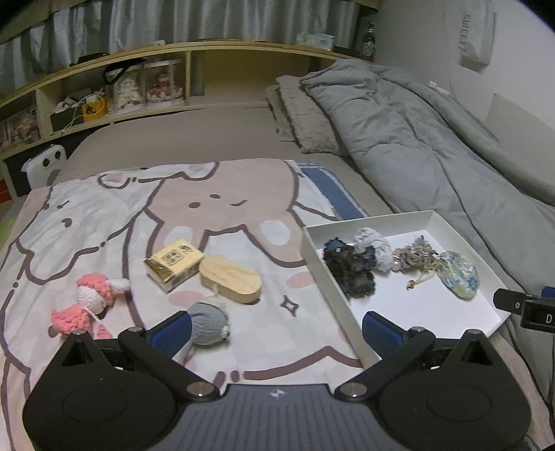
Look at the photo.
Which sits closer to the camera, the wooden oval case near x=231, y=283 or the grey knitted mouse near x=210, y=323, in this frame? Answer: The nearer one is the grey knitted mouse.
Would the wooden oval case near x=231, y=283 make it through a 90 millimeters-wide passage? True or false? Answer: true
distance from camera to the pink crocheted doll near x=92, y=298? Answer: It's about 258 millimeters away.
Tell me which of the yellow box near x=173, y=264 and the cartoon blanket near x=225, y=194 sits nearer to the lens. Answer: The yellow box is nearer.
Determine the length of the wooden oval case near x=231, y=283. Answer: 93 millimeters or so.
